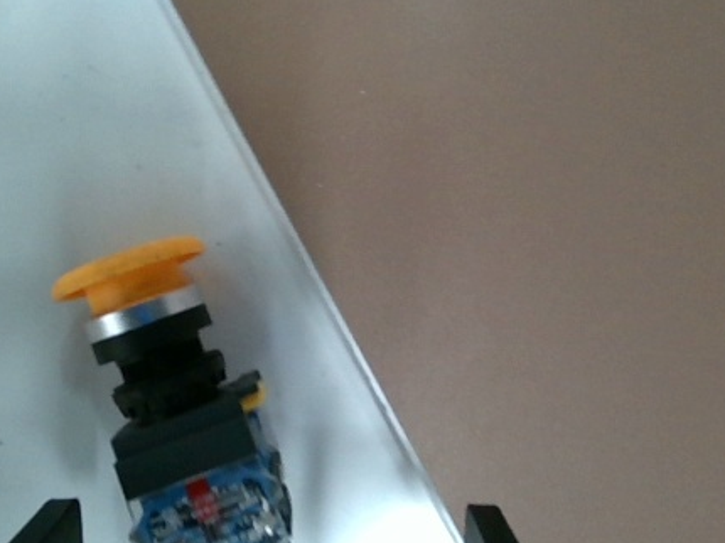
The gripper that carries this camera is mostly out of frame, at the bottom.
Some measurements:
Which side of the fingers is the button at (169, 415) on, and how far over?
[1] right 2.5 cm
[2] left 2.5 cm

2

